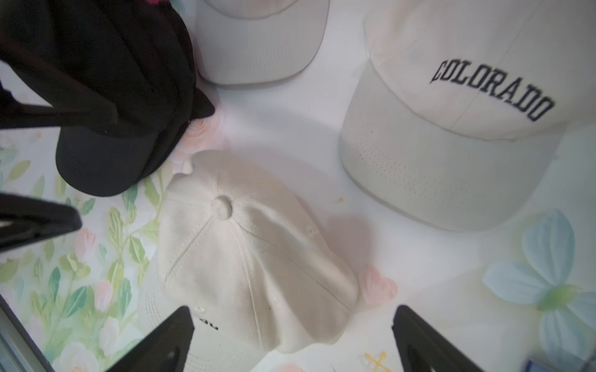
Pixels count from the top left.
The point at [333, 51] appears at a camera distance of 25 cm.
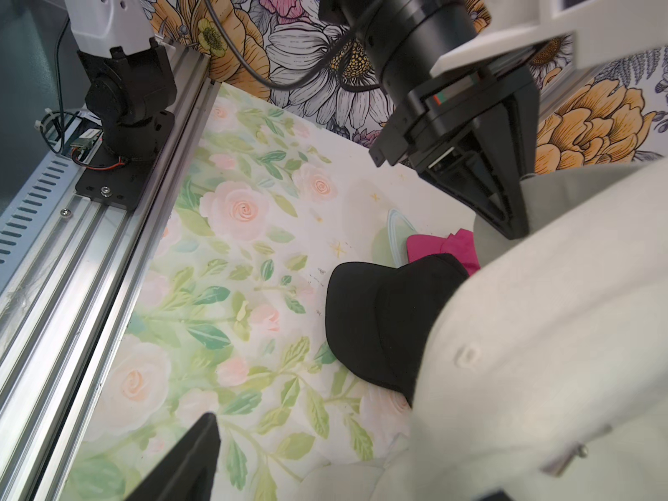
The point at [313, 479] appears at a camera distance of 32 cm.
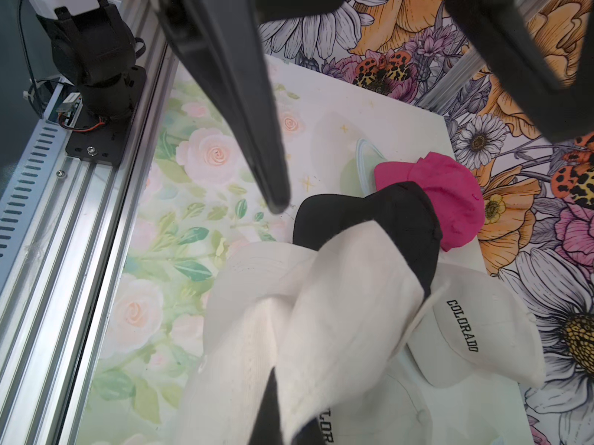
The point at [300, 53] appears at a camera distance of 64 cm.
